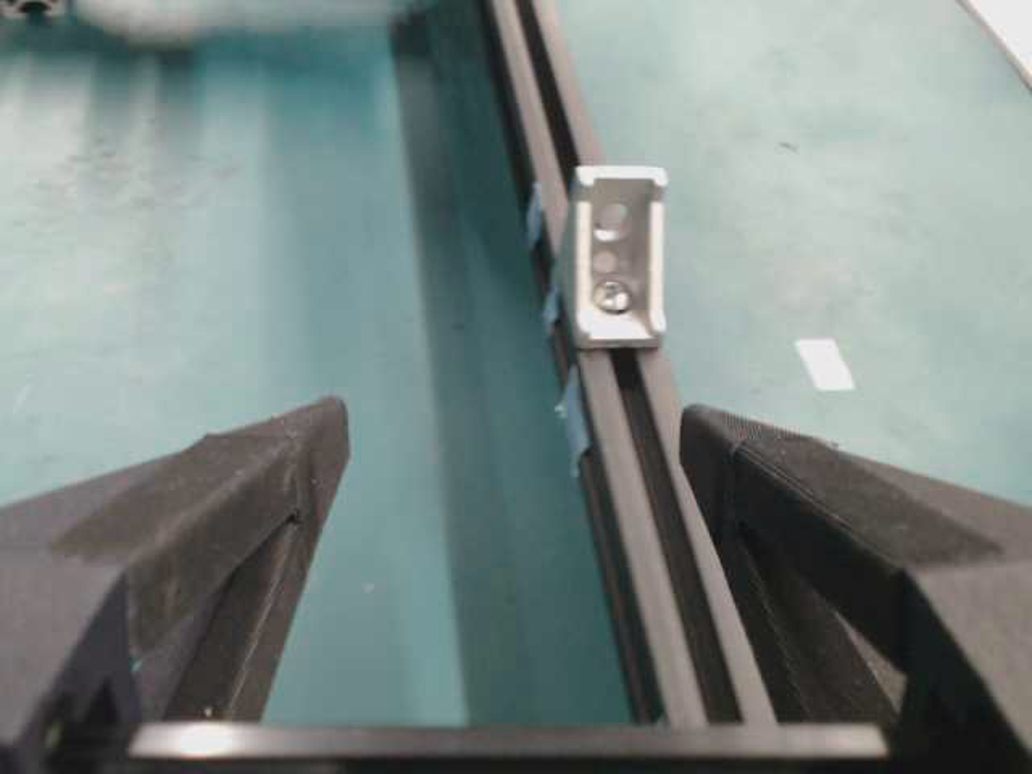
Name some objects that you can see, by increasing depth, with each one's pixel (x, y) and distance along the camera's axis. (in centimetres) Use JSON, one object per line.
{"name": "blue tape piece", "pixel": [570, 408], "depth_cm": 22.1}
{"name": "silver metal bracket", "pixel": [613, 244], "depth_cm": 22.7}
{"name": "blue tape piece", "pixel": [552, 307], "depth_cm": 23.8}
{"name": "blue tape piece", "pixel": [534, 212], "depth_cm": 25.6}
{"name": "white paper piece", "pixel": [829, 371], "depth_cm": 27.0}

